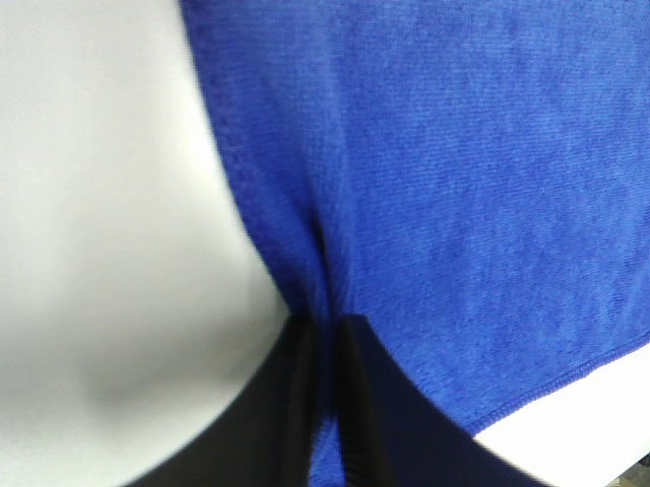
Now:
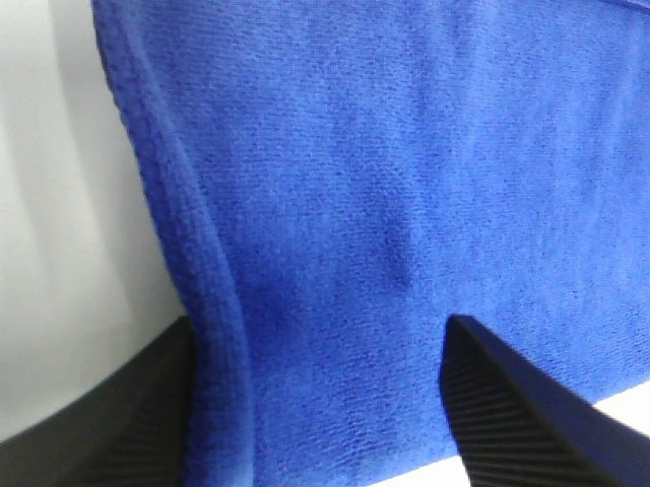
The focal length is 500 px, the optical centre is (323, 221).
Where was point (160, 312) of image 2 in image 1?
moved
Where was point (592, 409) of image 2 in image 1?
on the gripper
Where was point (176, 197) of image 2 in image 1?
moved
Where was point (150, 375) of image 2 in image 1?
on the gripper
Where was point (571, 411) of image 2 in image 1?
on the gripper
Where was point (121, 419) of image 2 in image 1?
on the gripper
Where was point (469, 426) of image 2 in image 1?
on the gripper
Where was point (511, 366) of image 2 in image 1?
on the gripper
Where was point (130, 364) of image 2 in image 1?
on the gripper
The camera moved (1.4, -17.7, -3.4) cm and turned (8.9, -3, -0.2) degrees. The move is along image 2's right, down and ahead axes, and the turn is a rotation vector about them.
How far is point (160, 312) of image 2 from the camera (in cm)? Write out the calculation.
Same point in image 1: it moved, so can't triangulate
Depth: about 11.6 cm
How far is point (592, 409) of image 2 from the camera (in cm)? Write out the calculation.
Same point in image 1: it moves with the camera, so can't triangulate
Depth: about 8.0 cm
